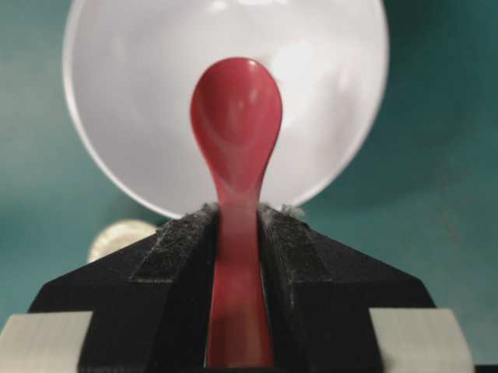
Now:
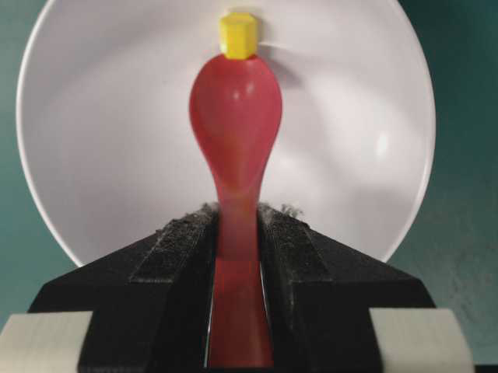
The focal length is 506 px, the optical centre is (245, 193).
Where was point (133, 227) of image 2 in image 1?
[163, 139]
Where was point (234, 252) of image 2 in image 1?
moved
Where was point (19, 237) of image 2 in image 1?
[72, 176]
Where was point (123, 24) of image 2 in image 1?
out of view
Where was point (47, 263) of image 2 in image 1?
[95, 198]
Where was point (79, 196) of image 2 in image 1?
[118, 110]
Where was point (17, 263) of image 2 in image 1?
[70, 200]
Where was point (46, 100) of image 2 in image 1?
[92, 30]
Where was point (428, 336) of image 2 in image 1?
on the gripper
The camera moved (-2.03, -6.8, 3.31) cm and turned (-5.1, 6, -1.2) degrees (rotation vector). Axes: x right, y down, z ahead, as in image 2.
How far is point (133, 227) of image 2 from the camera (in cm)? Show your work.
Same point in image 1: (163, 139)
Lens distortion: small
Corrected for the turn = (163, 139) rotated by (5.1, -6, 1.2) degrees = (108, 89)
Disparity in y = 89 - 227 = -138 px
Pixels from centre = 89 - 193 = -104 px
Depth = (focal length * move down - pixels from centre * move ahead) / disparity = (506 * (-6.8) - (-104) * 3.31) / (-138) = (-3440.8 - (-344.24)) / (-138) = -3096.56 / (-138) = 22.4 cm
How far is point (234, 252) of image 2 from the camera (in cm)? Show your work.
Same point in image 1: it moved, so can't triangulate
Estimated depth ~ 15.7 cm
